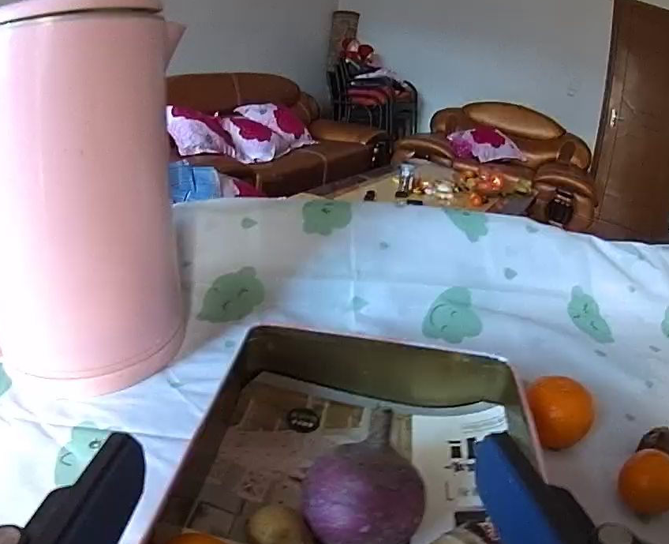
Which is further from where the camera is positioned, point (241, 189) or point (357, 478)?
point (241, 189)

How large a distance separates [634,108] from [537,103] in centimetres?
91.0

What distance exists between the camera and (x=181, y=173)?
1.500m

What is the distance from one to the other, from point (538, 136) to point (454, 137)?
0.722m

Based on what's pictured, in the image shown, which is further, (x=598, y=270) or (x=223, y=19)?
(x=223, y=19)

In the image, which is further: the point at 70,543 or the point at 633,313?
the point at 633,313

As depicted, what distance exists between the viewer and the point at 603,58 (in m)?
3.435

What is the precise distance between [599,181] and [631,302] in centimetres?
407.2

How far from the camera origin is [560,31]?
11.563ft

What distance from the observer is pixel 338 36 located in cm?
432.9

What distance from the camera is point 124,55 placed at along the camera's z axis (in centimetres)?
21.2

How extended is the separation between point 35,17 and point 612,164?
176.56 inches

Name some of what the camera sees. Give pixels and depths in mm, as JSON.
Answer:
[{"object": "tin tray", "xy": [369, 350], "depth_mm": 265}]

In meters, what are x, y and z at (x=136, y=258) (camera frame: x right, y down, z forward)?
(-0.113, -0.009, 0.260)

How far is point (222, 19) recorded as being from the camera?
10.050 feet

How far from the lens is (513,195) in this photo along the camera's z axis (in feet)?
7.436

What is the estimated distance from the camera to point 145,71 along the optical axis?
0.230 meters

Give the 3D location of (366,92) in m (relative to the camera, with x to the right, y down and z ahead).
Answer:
(0.284, -1.539, 3.942)
